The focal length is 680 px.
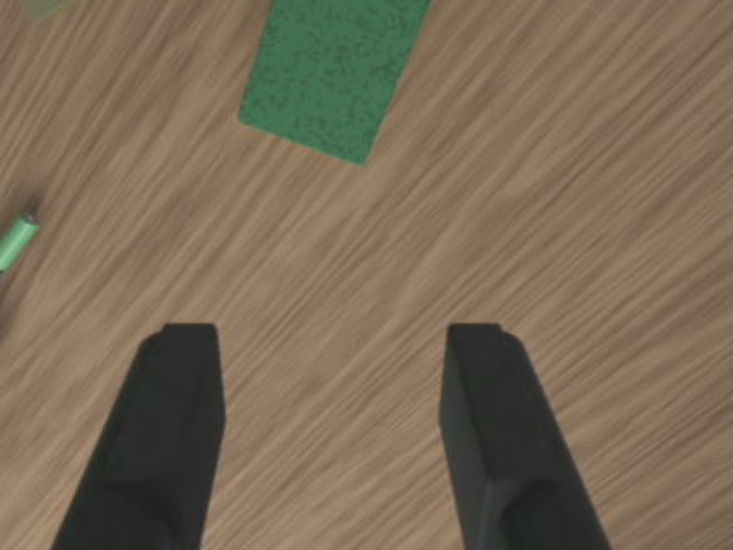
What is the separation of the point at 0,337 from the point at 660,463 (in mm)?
410

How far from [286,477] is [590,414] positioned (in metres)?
0.195

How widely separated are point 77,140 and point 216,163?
6.6 cm

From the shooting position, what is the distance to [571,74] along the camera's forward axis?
0.317 m

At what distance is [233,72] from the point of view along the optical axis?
1.020ft

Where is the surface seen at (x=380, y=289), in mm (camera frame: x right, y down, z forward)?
(7, 8, 369)

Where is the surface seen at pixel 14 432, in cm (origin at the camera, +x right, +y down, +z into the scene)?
(-21.7, 9.7, 41.0)

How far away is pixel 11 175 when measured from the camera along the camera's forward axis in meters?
0.330

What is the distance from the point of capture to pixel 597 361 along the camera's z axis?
39.8 cm

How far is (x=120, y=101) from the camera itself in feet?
1.034

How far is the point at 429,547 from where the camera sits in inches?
18.55

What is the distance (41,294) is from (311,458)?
0.188 metres

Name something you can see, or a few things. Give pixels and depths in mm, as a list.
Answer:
- battery [9,246]: 337 mm
- sponge [332,60]: 280 mm

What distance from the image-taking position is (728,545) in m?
0.480

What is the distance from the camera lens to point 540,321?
38.3 cm
